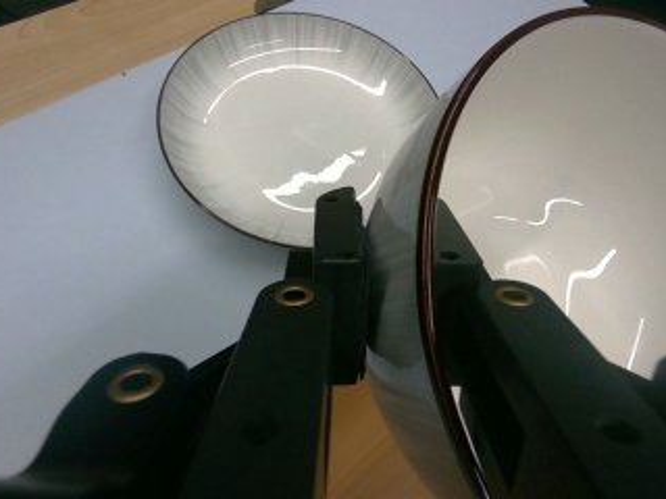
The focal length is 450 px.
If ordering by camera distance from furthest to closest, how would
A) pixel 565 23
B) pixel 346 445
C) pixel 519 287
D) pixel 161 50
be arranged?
pixel 161 50 > pixel 346 445 > pixel 565 23 > pixel 519 287

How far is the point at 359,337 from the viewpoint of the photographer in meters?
0.082

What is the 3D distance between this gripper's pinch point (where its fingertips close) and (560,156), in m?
0.061

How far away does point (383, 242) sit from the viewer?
9.1 cm

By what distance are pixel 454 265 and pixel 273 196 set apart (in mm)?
221

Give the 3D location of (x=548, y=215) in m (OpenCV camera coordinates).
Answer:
(0.064, -0.010, 0.132)

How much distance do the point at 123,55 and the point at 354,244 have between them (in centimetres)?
33.6

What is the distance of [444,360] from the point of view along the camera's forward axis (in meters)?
0.072

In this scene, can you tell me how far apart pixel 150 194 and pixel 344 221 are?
21.7cm

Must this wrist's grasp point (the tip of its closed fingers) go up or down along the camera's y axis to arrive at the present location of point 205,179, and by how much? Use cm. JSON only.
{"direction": "up", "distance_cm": 3.7}

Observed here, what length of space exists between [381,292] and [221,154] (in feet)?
0.749

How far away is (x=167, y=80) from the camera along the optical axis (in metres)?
0.276

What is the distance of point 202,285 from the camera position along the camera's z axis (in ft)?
0.857

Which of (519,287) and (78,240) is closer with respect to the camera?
(519,287)

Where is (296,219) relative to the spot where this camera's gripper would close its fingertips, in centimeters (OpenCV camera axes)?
(-3.0, -1.4, 17.1)

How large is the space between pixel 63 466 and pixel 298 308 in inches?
1.40

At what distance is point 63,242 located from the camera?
25.9 centimetres

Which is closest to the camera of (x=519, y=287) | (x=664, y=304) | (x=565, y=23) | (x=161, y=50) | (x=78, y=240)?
(x=519, y=287)

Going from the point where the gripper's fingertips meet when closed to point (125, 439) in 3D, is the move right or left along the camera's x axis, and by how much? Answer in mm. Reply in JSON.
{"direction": "left", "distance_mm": 31}

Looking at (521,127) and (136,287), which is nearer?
(521,127)

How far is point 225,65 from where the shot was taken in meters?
0.306

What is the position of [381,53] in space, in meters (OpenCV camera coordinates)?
(0.035, -0.140, 0.319)

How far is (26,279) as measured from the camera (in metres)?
0.247

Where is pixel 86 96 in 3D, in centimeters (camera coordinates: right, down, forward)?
(-16.3, -10.1, 30.1)

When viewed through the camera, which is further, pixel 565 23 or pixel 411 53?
pixel 411 53

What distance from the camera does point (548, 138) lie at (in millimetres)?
117

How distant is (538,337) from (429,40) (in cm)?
36.8
